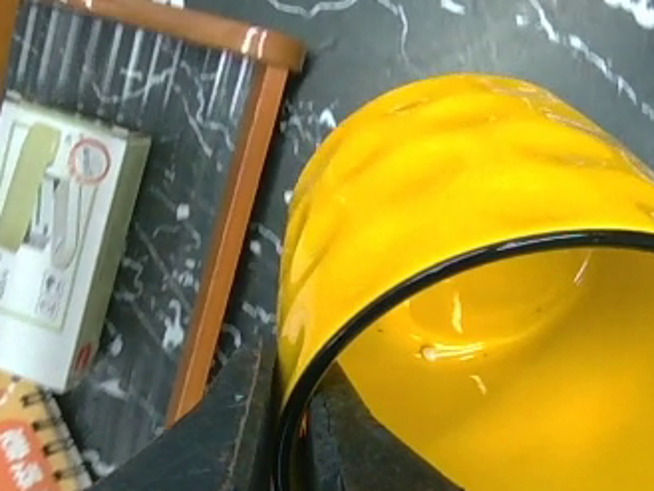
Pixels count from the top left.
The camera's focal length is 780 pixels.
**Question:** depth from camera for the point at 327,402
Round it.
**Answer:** 11 cm

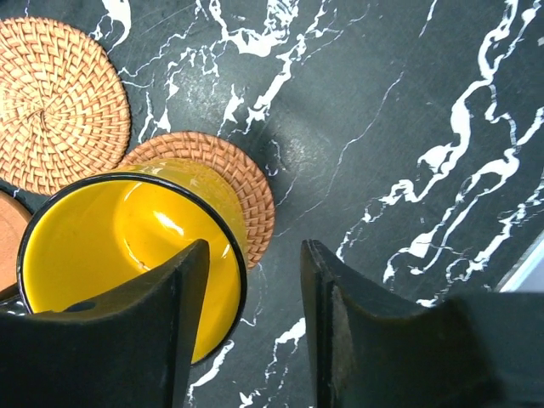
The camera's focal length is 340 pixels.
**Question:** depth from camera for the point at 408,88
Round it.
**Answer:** 21 cm

